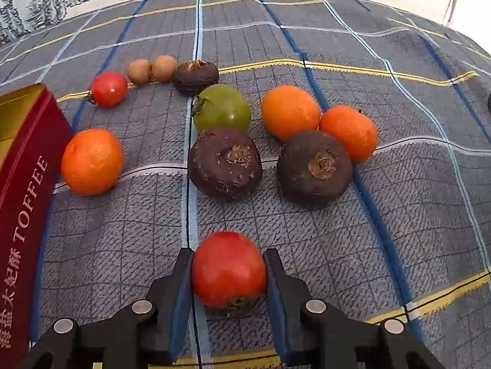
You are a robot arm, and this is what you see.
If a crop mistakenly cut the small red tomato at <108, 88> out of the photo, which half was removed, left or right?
left
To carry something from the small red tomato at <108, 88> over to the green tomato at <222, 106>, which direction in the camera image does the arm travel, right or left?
right
